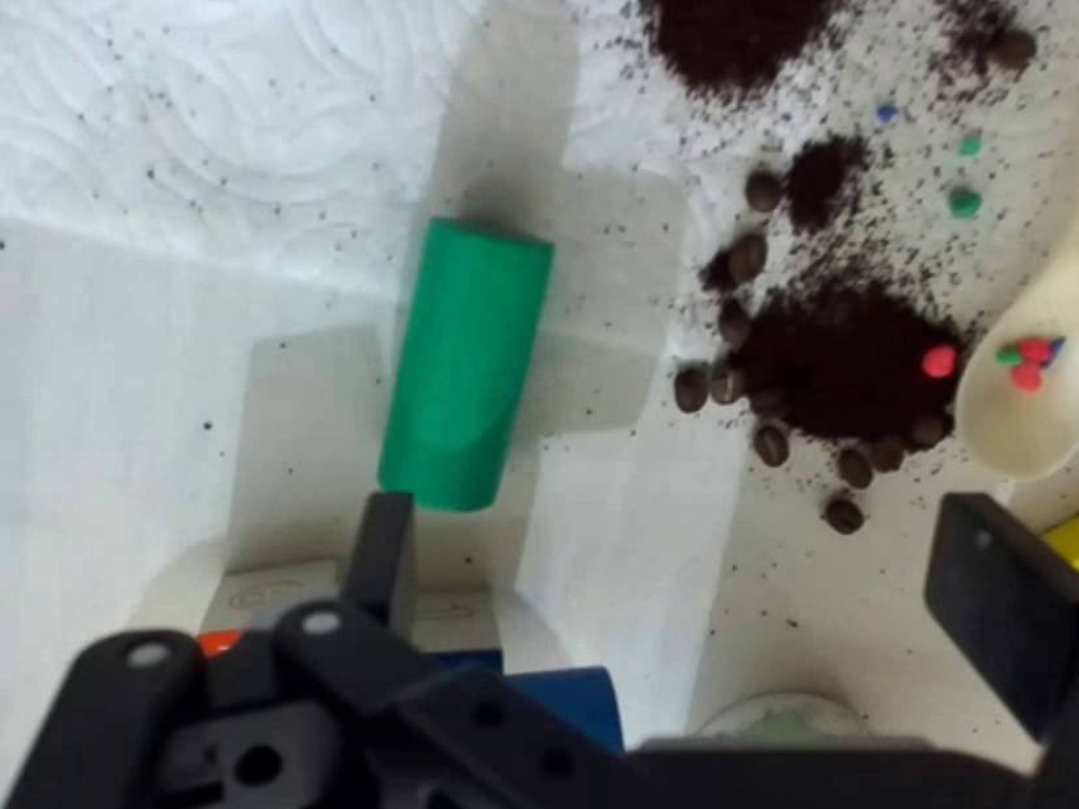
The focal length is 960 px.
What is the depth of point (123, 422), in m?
0.226
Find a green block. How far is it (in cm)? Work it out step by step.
Position in the image: (467, 365)
Edges: (429, 509), (492, 233)
Apparent size = √((492 − 429)² + (509 − 233)²) = 283 px
Physical size ≈ 6.0 cm
Depth = focal length × physical size / apparent size = 960 × 6.0 / 283 = 20.4 cm
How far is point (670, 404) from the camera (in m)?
0.236
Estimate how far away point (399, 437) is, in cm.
20.7
